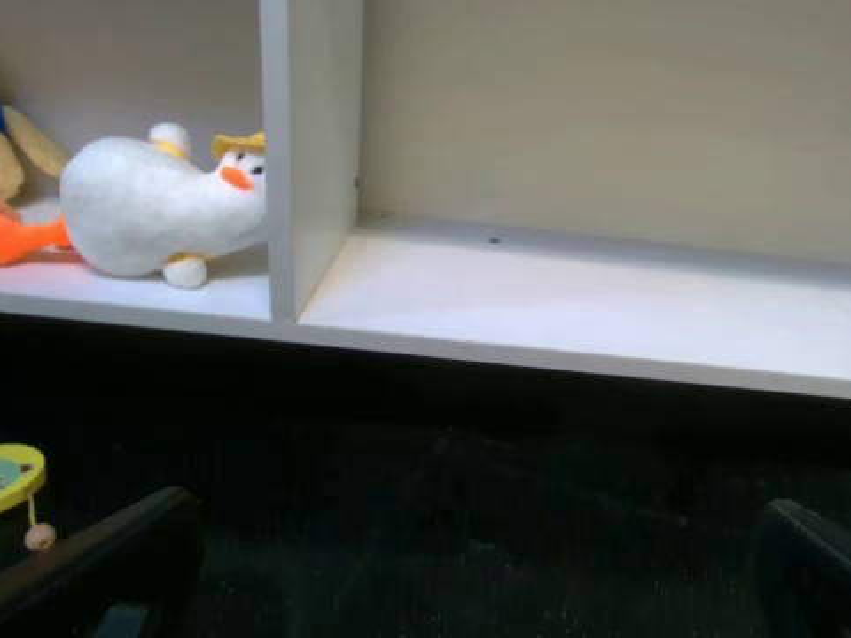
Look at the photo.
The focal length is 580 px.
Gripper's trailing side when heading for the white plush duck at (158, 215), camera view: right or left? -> Right
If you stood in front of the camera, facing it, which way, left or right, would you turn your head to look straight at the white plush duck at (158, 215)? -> Right
